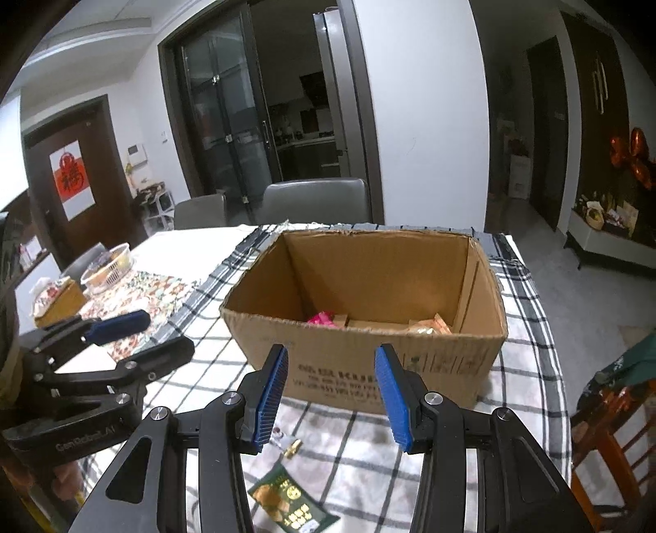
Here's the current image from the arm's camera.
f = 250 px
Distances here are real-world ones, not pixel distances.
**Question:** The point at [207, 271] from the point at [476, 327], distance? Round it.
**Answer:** approximately 60 centimetres

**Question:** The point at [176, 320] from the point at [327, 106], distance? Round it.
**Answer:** approximately 366 centimetres

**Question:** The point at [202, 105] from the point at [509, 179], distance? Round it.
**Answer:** approximately 344 centimetres

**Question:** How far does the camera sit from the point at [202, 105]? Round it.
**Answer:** approximately 139 centimetres

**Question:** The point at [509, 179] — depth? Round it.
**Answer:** approximately 246 centimetres

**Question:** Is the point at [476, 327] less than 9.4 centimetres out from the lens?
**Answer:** no

